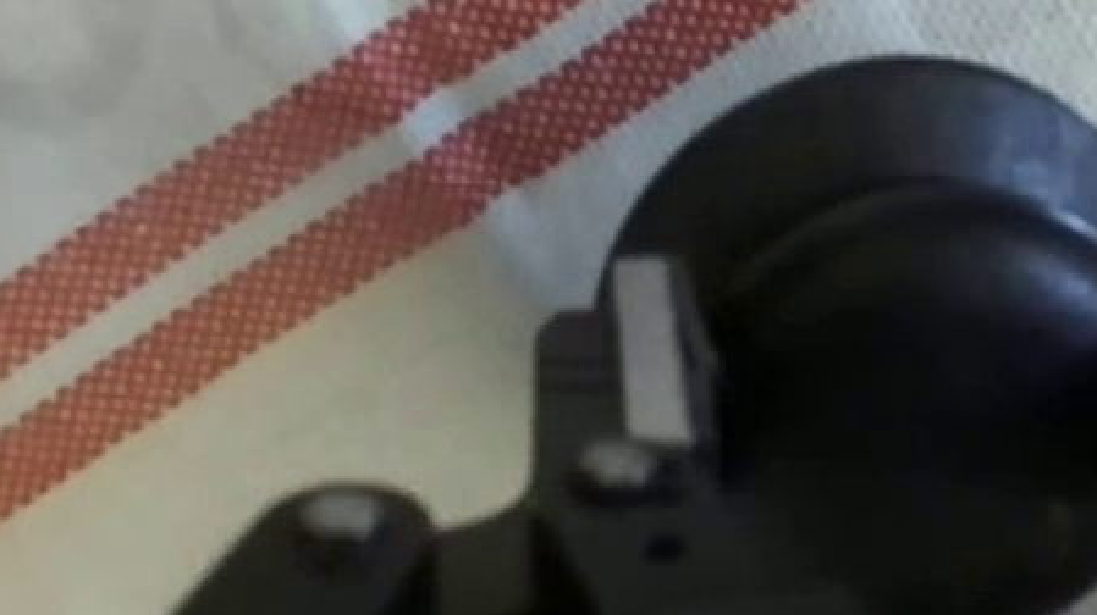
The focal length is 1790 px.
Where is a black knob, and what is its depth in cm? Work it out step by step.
Position in the image: (944, 420)
Endpoints: (806, 74), (1067, 607)
Size in pixels = √((1067 - 806)² + (607 - 74)²) = 593 px
True size ≈ 5.9 cm
Depth = focal length · true size / size in pixels = 1790 · 5.9 / 593 = 17.8 cm
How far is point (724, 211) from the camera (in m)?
0.179
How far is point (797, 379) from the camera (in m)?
0.167
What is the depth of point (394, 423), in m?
0.220
